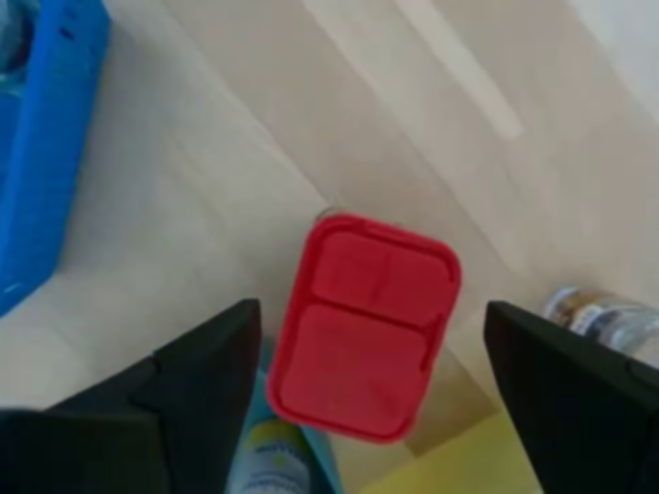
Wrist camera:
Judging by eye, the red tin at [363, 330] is 13 cm from the camera.
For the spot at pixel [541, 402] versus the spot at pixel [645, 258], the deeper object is the spot at pixel [645, 258].
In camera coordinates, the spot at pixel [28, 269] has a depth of 18 cm.
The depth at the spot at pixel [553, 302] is 21 cm.
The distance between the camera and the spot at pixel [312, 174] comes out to 21 cm.
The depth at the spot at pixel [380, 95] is 20 cm.
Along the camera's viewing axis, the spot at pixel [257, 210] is 21 cm out.
